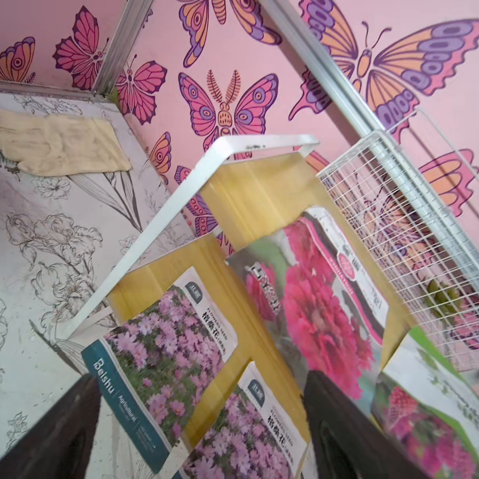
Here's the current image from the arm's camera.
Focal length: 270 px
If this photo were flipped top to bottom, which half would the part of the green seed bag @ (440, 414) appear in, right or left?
right

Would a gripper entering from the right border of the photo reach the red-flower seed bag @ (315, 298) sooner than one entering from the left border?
yes

